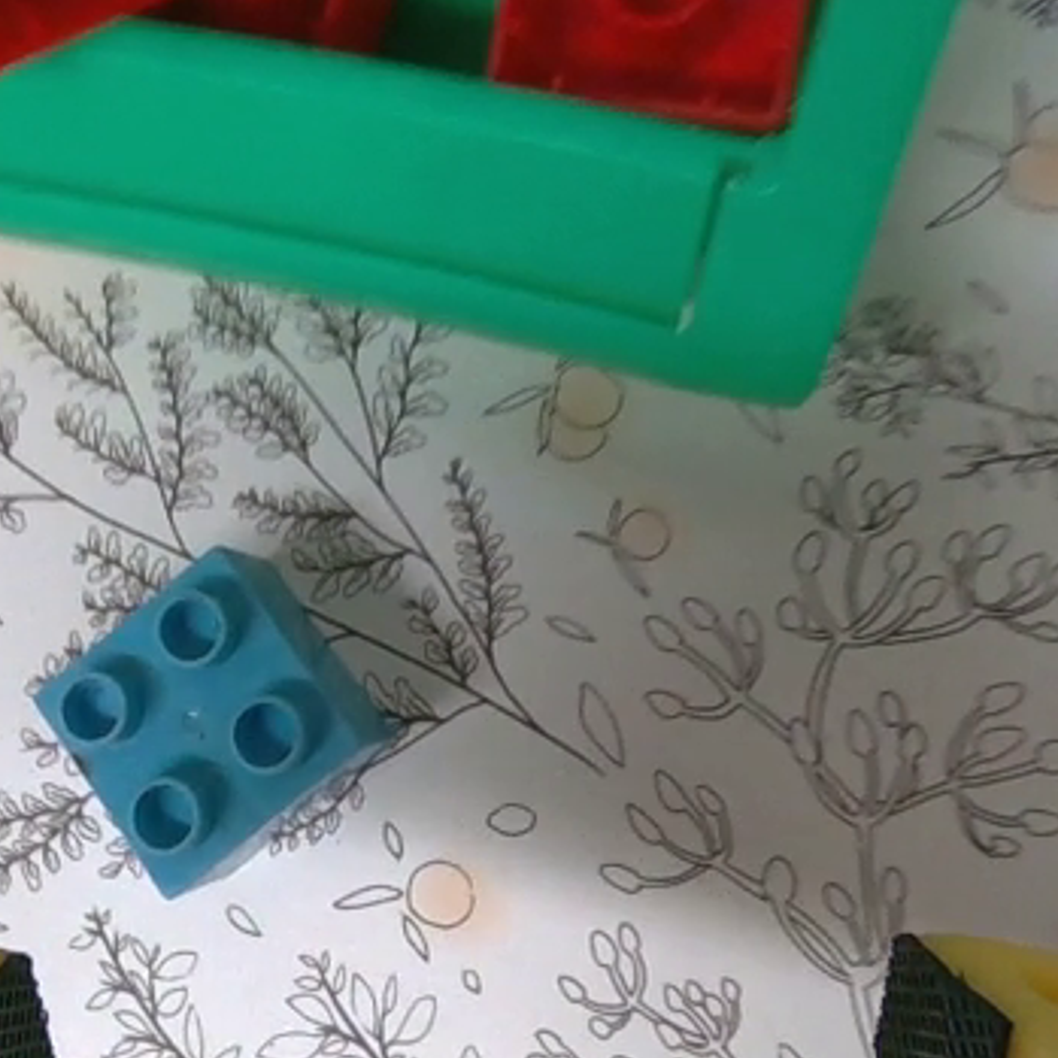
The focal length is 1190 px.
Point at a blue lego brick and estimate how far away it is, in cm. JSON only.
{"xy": [213, 713], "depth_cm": 14.6}
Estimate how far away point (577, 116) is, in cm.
11.9
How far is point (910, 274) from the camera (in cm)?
15.5
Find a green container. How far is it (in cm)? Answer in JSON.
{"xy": [653, 247], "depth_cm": 12.3}
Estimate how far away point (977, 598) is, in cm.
14.9
